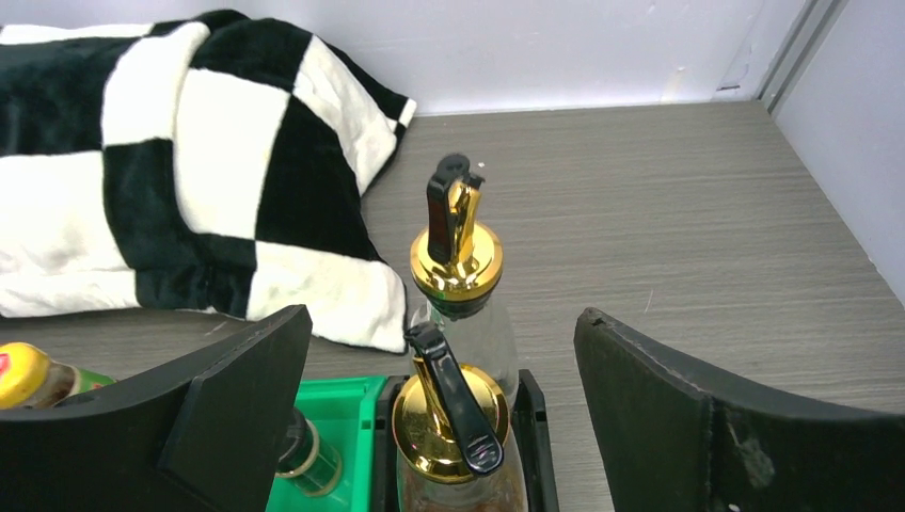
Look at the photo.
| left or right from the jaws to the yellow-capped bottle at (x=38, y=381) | left |
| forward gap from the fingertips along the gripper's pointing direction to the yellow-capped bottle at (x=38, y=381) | 2.4 centimeters |
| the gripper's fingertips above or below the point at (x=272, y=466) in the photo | above |
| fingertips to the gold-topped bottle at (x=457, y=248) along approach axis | 2.2 centimeters |
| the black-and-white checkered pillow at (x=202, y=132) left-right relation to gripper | left |
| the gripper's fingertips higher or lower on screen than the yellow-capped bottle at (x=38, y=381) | higher |
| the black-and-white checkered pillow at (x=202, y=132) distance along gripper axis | 24.4 centimeters |
